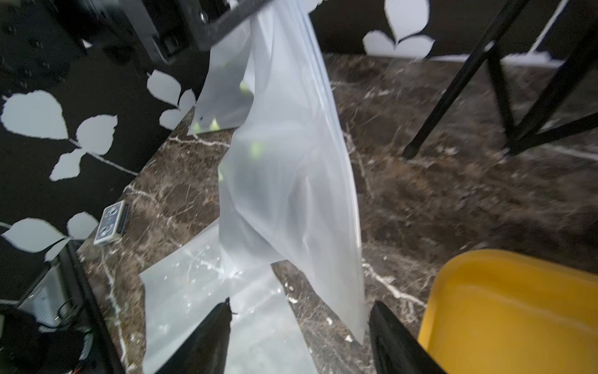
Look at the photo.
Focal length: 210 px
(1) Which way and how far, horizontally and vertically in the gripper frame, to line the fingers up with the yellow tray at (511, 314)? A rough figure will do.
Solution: Move the gripper 0.22 metres right and 0.11 metres down.
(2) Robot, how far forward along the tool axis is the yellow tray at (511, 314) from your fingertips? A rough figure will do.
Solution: 0.08 metres more.
